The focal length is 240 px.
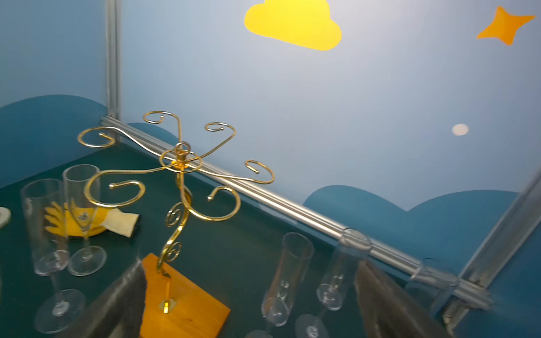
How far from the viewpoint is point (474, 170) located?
1.831ft

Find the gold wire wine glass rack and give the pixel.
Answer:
(180, 159)

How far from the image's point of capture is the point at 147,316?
43.9cm

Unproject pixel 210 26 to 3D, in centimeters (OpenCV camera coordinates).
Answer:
(-17.5, -38.6, 63.5)

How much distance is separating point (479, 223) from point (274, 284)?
0.500m

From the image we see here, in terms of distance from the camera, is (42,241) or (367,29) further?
(367,29)

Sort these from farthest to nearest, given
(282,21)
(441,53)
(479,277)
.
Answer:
(479,277) > (282,21) > (441,53)

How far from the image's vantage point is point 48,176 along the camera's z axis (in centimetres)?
66.8

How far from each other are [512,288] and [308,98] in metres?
0.532

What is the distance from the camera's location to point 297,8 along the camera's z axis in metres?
0.551

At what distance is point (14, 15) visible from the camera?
48.8 centimetres

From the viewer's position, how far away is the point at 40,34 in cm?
54.9

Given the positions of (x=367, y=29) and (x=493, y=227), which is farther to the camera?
(x=493, y=227)

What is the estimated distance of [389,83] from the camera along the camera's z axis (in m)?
0.547

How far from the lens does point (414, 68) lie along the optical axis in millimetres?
521

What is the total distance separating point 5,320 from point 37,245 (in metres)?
0.174

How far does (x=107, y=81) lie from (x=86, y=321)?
37.83 inches

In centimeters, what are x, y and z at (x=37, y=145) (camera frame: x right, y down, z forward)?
(-72.0, -6.7, 65.4)
